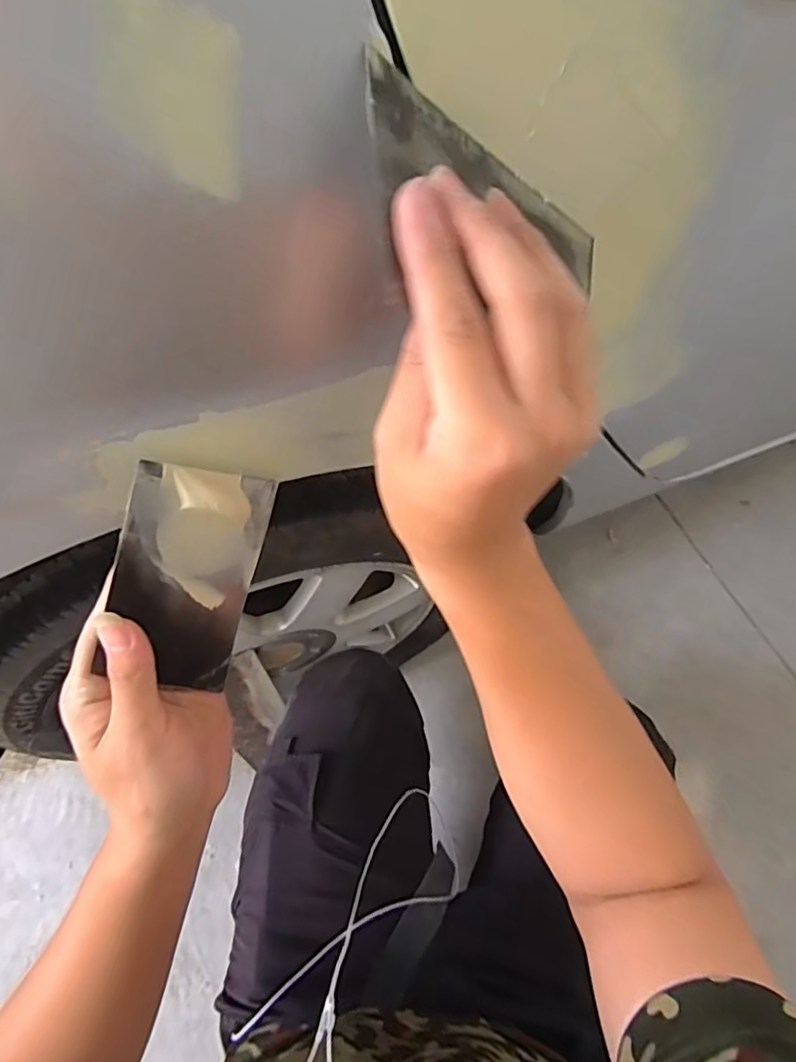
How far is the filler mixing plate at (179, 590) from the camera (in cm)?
29.5
